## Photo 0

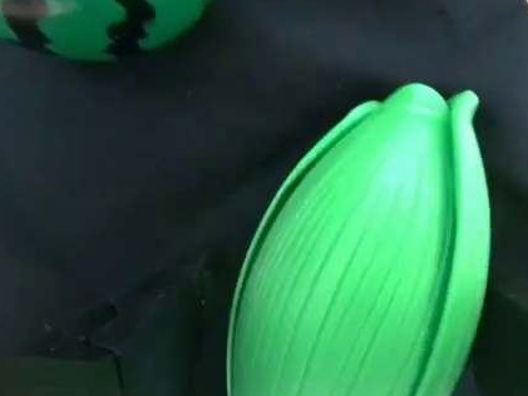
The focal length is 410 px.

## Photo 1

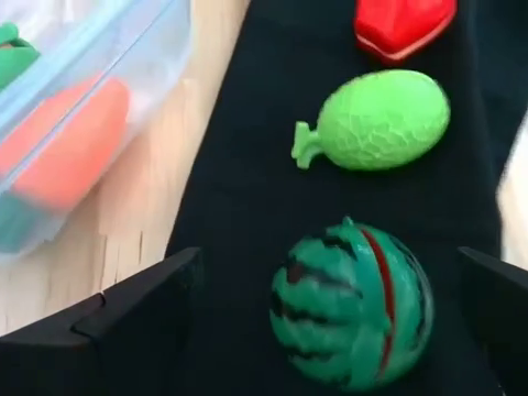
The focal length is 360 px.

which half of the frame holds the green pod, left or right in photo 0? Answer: right
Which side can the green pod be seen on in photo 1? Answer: right
